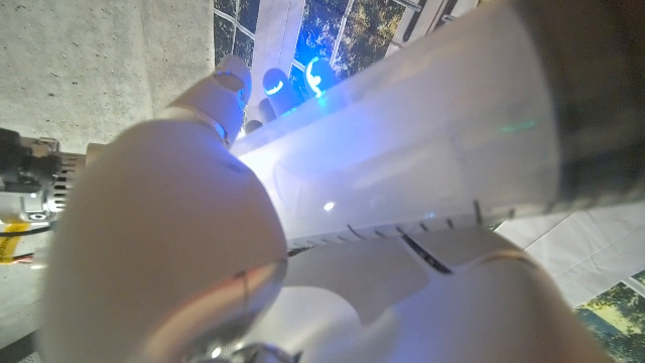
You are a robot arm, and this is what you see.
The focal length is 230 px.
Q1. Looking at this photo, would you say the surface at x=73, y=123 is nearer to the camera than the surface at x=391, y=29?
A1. No.

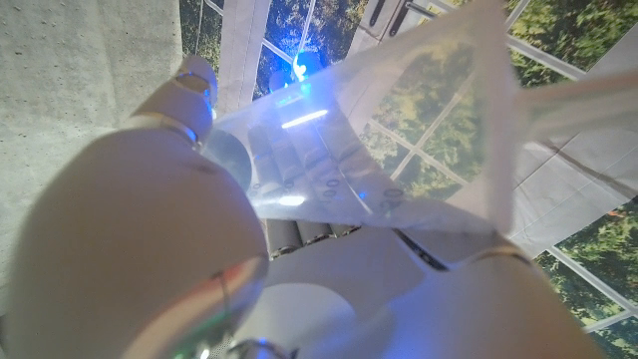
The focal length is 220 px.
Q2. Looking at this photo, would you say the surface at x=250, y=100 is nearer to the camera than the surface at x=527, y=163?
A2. No.

